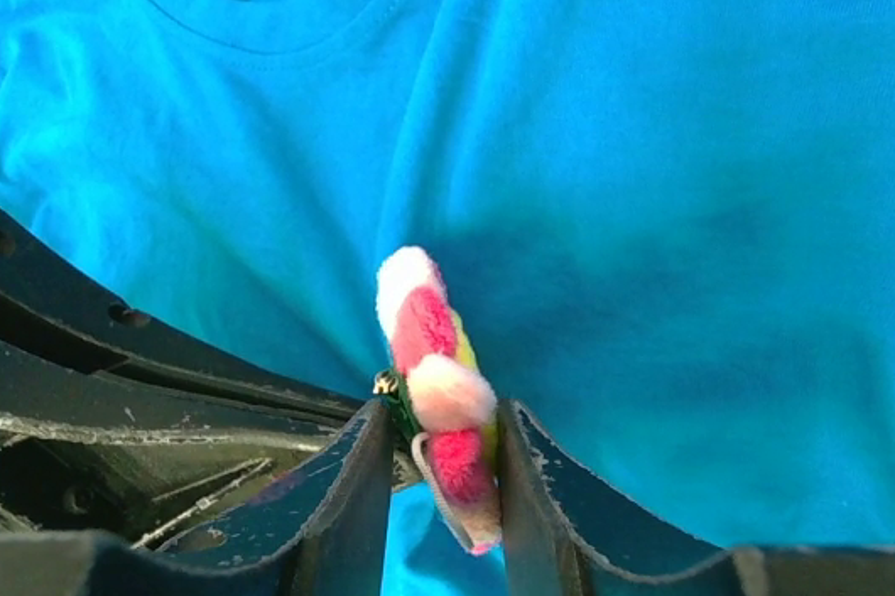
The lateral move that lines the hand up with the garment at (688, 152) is 51 millimetres to the right.
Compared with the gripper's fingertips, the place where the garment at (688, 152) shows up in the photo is higher.
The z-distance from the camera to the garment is 137 millimetres.
